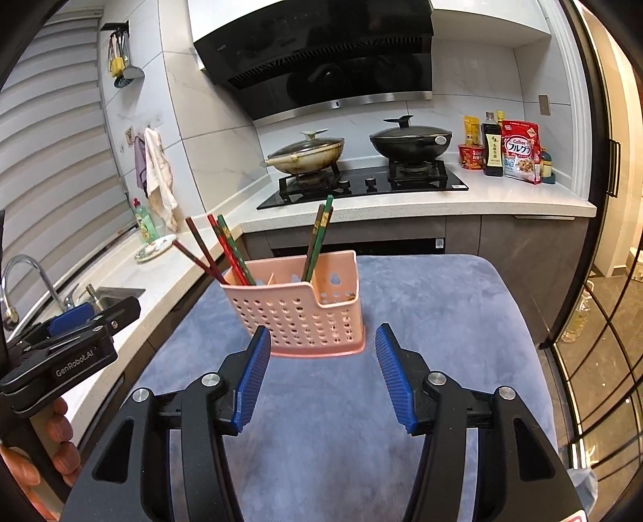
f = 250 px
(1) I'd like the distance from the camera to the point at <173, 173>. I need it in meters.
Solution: 0.77
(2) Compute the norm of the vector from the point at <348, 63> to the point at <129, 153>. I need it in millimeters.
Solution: 1006
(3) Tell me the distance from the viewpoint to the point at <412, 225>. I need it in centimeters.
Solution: 70
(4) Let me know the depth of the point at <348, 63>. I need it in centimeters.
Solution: 76
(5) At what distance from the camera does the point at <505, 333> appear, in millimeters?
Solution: 313
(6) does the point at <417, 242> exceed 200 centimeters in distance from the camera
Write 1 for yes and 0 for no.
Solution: 0
